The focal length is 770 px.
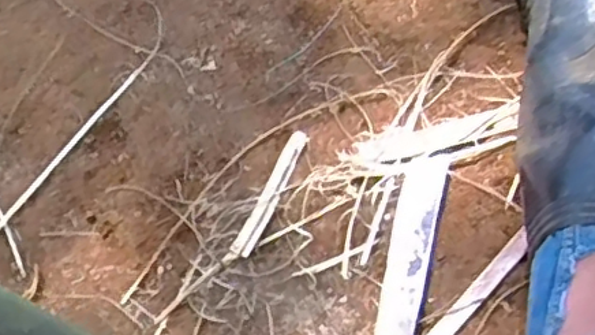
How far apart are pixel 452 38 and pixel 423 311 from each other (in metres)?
0.298

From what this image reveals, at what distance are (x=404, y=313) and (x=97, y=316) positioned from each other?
29.6 centimetres

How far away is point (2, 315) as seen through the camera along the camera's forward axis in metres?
0.376

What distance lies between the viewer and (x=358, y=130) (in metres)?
0.784

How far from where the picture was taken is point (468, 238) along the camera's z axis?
2.386ft

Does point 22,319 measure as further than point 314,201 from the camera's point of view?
No

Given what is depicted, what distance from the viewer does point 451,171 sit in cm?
76.0

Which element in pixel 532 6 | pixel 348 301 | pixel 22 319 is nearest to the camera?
pixel 22 319

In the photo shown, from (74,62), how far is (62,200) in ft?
0.522

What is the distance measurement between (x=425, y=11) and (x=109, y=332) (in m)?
0.471

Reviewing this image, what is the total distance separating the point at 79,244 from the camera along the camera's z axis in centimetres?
77.5

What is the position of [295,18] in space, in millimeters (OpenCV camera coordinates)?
(-2, -164, 855)

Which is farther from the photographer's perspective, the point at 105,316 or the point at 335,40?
the point at 335,40

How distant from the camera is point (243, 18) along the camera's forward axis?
85.9 cm

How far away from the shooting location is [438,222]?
0.729 m

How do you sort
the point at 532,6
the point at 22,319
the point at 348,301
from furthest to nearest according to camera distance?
the point at 532,6, the point at 348,301, the point at 22,319

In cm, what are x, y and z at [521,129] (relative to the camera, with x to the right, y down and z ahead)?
(21.7, -3.7, 74.2)

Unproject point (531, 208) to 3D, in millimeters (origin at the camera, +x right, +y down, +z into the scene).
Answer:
(207, 36, 677)

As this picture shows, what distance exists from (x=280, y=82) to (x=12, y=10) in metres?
0.326

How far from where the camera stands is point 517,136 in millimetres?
739

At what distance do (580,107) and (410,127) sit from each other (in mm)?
171

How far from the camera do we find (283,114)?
80.1cm
